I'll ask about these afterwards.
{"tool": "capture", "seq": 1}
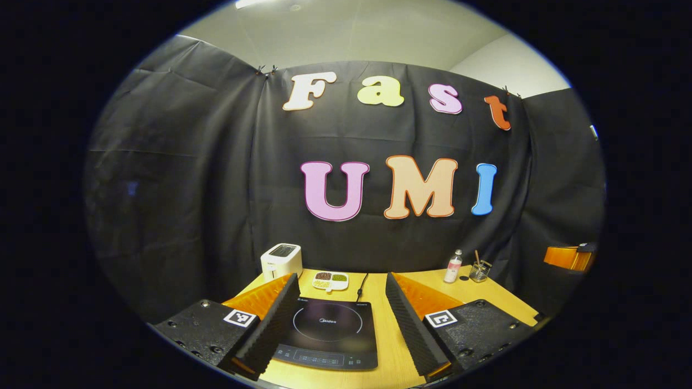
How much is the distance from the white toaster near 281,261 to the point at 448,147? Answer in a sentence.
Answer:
The 3D distance between the white toaster near 281,261 and the point at 448,147 comes to 88.0 cm.
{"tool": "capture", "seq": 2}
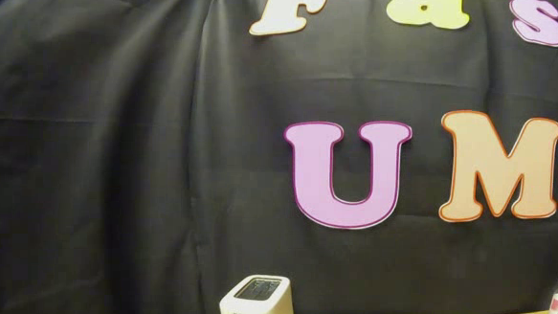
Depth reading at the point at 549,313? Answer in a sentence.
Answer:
The z-distance from the camera to the point at 549,313 is 40.9 cm.
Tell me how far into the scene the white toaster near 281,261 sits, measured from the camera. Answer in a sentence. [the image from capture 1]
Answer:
The camera's distance to the white toaster near 281,261 comes out to 54.3 cm.
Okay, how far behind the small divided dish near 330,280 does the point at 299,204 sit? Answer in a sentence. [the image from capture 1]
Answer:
The point at 299,204 sits deeper in the scene than the small divided dish near 330,280, by 12.2 cm.
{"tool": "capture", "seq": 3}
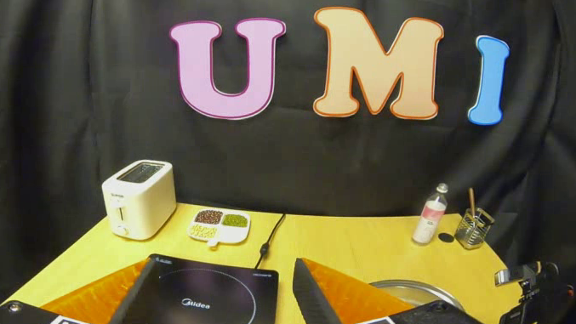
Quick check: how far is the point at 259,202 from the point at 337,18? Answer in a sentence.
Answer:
A straight line from the point at 259,202 to the point at 337,18 would be 56.9 cm long.
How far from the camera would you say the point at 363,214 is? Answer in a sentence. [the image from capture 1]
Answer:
The estimated depth of the point at 363,214 from the camera is 73.4 cm.
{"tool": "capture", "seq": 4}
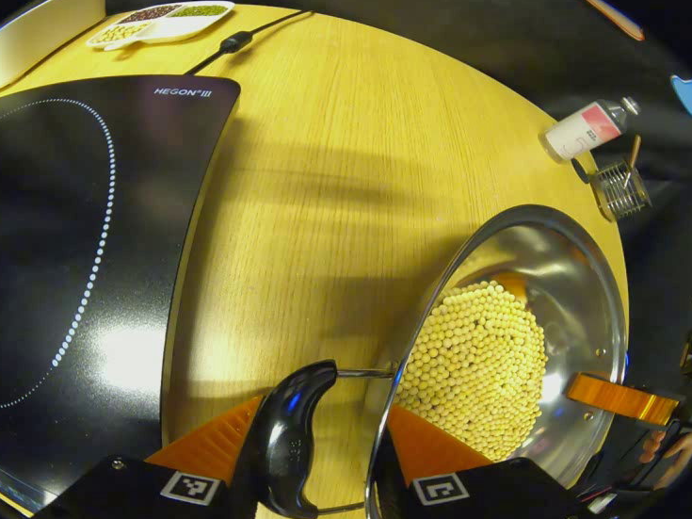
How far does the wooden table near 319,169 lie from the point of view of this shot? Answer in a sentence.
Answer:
The range from the camera to the wooden table near 319,169 is 18.7 cm.
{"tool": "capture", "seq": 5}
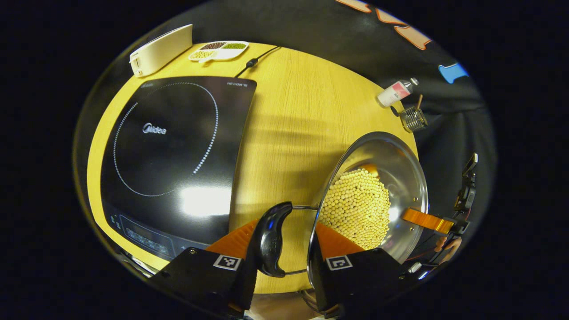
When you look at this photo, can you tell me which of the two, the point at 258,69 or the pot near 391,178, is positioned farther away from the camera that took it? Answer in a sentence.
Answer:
Of the pair the point at 258,69 and the pot near 391,178, the one farther out is the point at 258,69.
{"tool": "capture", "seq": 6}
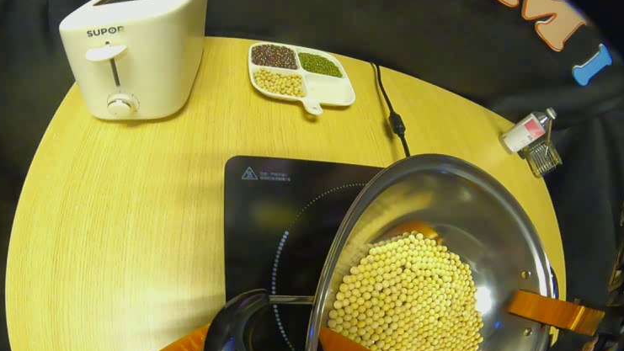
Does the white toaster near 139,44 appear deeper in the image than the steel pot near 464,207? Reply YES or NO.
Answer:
NO
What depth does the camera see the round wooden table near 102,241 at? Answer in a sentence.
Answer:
In this image, the depth of the round wooden table near 102,241 is roughly 15.2 cm.
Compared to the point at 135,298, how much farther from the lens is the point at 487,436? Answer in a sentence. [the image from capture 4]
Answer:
How much farther the point at 487,436 is than the point at 135,298 from the camera: 7.0 cm.
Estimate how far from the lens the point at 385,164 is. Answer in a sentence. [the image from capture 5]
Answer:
The camera sees the point at 385,164 at a depth of 18.3 cm.
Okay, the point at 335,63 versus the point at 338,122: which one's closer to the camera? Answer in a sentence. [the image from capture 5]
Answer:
In the comparison between the point at 335,63 and the point at 338,122, the closer to the camera is the point at 338,122.
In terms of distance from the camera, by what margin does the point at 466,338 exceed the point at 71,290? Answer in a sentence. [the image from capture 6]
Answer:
The depth offset of the point at 466,338 relative to the point at 71,290 is 4.8 cm.
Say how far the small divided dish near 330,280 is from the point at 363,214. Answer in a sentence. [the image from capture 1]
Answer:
In the real scene, the small divided dish near 330,280 and the point at 363,214 are separated by 34.6 cm, point to point.
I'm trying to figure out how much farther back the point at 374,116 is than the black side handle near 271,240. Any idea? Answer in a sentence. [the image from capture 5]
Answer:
Relative to the black side handle near 271,240, the point at 374,116 is further back by 20.2 cm.
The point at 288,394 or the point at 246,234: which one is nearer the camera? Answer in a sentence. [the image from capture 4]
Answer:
For the point at 288,394 versus the point at 246,234, closer to the camera is the point at 288,394.
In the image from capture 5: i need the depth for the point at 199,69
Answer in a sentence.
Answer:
The distance from the camera to the point at 199,69 is 18.9 cm.
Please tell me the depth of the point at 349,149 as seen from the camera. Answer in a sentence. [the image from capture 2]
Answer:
The z-distance from the camera to the point at 349,149 is 70.1 cm.
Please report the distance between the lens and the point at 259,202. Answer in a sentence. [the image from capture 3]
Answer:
The estimated depth of the point at 259,202 from the camera is 72.6 cm.
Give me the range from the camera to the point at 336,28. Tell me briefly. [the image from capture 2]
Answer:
The depth of the point at 336,28 is 75.0 cm.
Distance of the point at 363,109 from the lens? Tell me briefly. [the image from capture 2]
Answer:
The point at 363,109 is at a depth of 70.1 cm.
